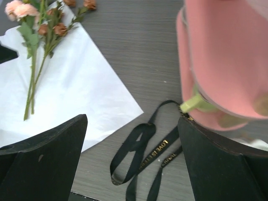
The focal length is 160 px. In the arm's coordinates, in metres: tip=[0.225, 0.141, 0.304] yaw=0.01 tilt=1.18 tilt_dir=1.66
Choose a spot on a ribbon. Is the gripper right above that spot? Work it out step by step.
Ribbon: at (160, 149)
Spot straight below the gripper: (153, 140)
Error right in the image ≈ 0.016 m
Error up in the image ≈ -0.024 m
Image right, in the arm's axes = (cos(yaw), sin(yaw)) = (cos(0.01), sin(0.01)) = (1.000, 0.010)
Image up, in the arm's axes = (-sin(yaw), cos(yaw)) = (-0.010, 1.000)
Move = error right × image right + error up × image up = 0.016 × (1.000, 0.010) + (-0.024) × (-0.010, 1.000) = (0.016, -0.024) m
New position = tip + move = (0.225, 0.141) + (0.016, -0.024) = (0.241, 0.117) m
Distance to move = √(0.016² + (-0.024)²) = 0.029 m
Lined up (within 0.02 m)? 0.029 ≥ 0.02, so no
